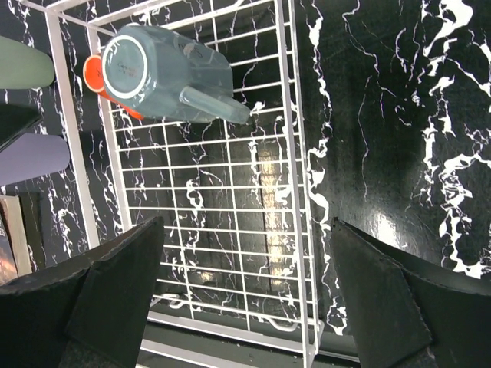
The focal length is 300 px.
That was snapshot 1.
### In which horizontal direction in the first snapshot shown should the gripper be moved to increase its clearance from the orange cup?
Right.

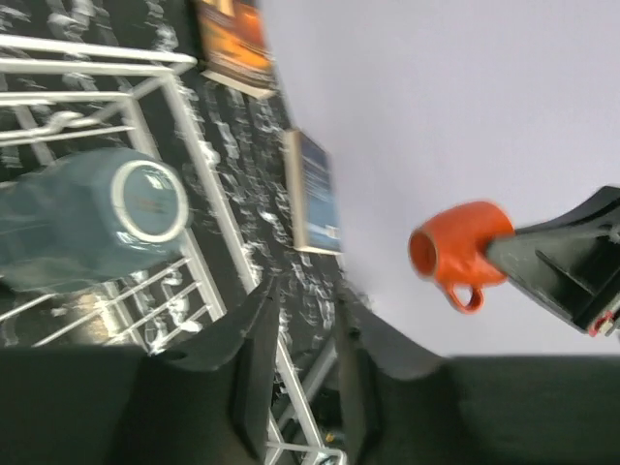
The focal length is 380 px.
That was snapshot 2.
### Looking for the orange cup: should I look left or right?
Right.

